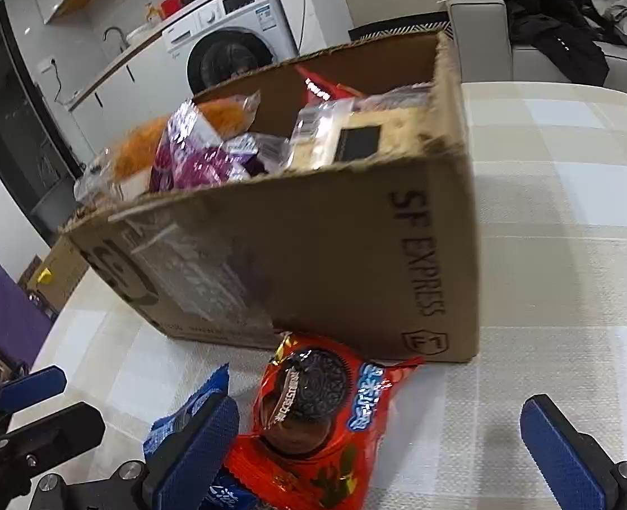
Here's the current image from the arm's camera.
Is it the case that the open brown cardboard box seen at <342, 251> lies farther from the camera than the dark label seen at <358, 138>? (yes/no)
Answer: no
Is it the case that point <460, 315> lies farther from the camera than point <560, 68>? (yes/no)
Answer: no
Is it the case that point <410, 399> lies farther from the camera than point <470, 456>? (yes/no)
Answer: yes
Is it the case that point <122, 399> lies farther from the camera than the red cookie packet seen at <314, 441>? (yes/no)
Answer: yes
I want to know how far point <367, 472> is from the camera. Measure in millimeters. Leave out the unit.
Answer: 107
